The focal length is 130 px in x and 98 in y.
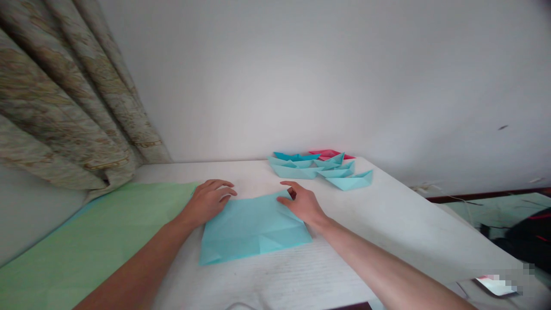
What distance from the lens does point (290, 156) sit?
0.552m

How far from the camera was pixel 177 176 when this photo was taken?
1.528ft

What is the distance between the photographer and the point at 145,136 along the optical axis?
39.4cm

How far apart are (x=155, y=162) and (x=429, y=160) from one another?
5.045 ft

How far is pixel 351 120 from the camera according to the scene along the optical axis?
65.4cm

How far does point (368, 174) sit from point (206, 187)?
47.3 cm

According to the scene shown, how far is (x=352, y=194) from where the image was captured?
1.290 feet

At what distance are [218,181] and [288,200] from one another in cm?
18.3

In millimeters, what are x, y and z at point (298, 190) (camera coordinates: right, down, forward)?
(64, 126, 320)

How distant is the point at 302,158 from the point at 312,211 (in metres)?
0.298

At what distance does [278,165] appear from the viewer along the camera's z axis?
0.472 m

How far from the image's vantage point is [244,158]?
0.540 m

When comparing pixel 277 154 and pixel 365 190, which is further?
pixel 277 154

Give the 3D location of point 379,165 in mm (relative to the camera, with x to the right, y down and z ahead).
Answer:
(625, 113, 775)

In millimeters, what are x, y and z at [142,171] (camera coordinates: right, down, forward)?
(-466, 98, 483)

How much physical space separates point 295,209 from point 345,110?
2.042 ft

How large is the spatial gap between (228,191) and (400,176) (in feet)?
3.812

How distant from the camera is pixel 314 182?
44.4 centimetres

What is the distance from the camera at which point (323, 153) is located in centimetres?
56.9
